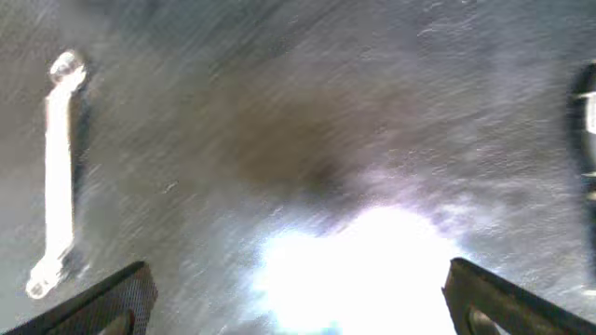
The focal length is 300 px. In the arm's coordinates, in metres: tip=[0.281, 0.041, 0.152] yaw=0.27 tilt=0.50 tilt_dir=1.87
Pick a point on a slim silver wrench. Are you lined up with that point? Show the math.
Slim silver wrench: pixel (56, 172)
Where the gripper would land: (306, 219)
Offset right in the picture ≈ -0.217 m
Offset up in the picture ≈ 0.034 m
Picture right, in the arm's axes = (cos(yaw), sin(yaw)) = (cos(0.27), sin(0.27)) = (0.964, 0.267)
Picture up, in the arm's axes = (-sin(yaw), cos(yaw)) = (-0.267, 0.964)
Move = offset right * picture right + offset up * picture up = -0.217 * (0.964, 0.267) + 0.034 * (-0.267, 0.964) = (-0.218, -0.025) m
Goal = tip + move = (0.281, 0.041) + (-0.218, -0.025) = (0.063, 0.016) m
Distance to move = sqrt((-0.218)^2 + (-0.025)^2) = 0.219 m
Lined up (within 0.02 m)? 0.219 >= 0.02, so no
